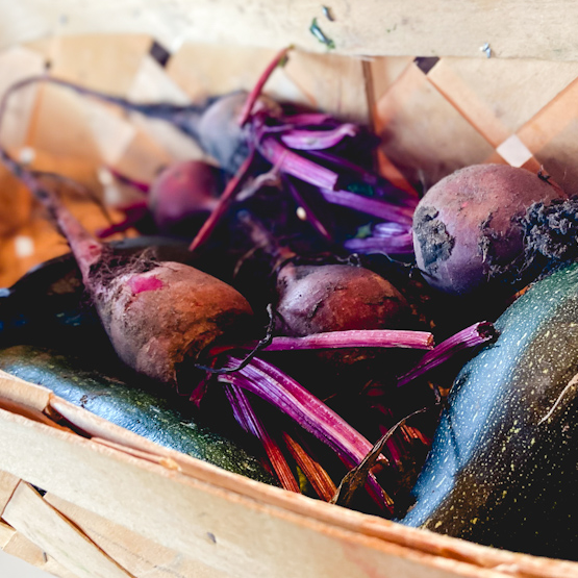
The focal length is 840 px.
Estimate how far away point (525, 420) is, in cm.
31.7
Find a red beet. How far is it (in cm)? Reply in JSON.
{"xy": [145, 296], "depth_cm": 40.4}
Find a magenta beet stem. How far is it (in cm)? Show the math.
Location: (305, 413)
Opposite edges: (231, 356), (388, 501)
Size in pixels = √((388 - 231)² + (501 - 356)²) = 214 px
True size ≈ 9.3 cm
Depth = focal length × true size / size in pixels = 840 × 9.3 / 214 = 36.5 cm
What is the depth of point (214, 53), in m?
0.523
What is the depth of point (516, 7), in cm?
39.6
